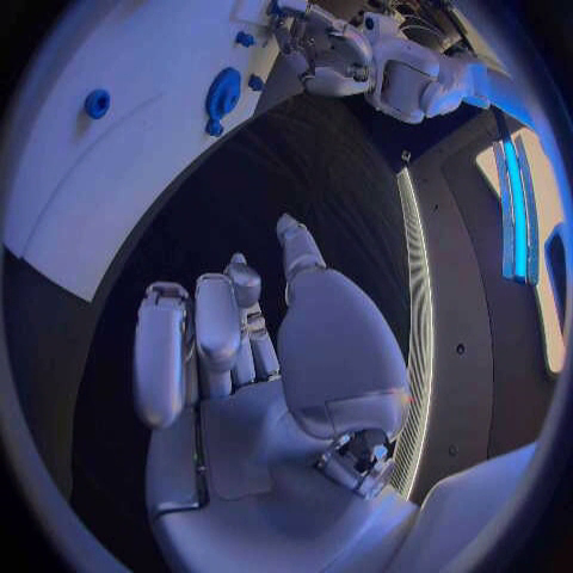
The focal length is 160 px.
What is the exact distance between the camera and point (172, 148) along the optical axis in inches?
5.25

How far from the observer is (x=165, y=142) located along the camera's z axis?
11.6 cm

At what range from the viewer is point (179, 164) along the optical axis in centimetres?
16.5

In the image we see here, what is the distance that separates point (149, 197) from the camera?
14.3 centimetres

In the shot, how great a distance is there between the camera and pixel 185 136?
142mm

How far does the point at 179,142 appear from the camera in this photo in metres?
0.14

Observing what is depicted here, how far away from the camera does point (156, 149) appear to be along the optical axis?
111mm

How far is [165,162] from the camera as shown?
0.14 m

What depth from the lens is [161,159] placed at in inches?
4.98
